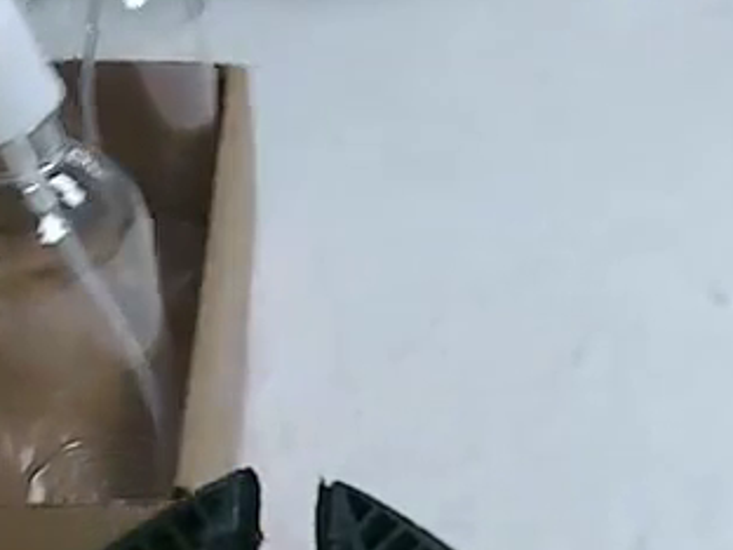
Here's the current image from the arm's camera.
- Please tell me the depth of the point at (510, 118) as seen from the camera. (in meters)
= 0.404
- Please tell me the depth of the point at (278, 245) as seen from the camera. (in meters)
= 0.342
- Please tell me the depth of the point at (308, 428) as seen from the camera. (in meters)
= 0.284
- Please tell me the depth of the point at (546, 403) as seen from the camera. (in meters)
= 0.291
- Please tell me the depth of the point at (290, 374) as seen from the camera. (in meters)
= 0.299
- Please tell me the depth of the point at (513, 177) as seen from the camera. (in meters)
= 0.375
